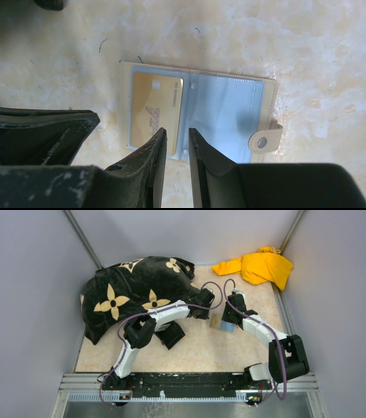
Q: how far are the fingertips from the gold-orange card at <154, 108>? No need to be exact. 0.07 m
